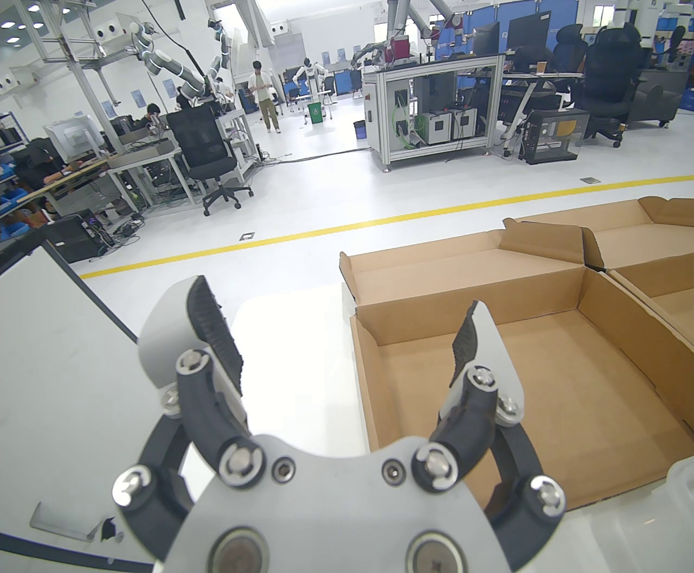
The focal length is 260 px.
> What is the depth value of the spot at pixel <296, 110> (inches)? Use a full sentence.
The camera is separated from the spot at pixel <296, 110> by 232.5 inches.
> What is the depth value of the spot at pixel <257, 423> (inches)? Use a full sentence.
The camera is separated from the spot at pixel <257, 423> by 12.6 inches.
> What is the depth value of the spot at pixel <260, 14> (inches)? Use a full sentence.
The camera is separated from the spot at pixel <260, 14> by 167.3 inches.
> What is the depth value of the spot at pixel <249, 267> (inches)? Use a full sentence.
The camera is separated from the spot at pixel <249, 267> by 75.5 inches.
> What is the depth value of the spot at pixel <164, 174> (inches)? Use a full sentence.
The camera is separated from the spot at pixel <164, 174> by 135.5 inches.
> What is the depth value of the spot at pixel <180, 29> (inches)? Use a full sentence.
The camera is separated from the spot at pixel <180, 29> by 137.6 inches.
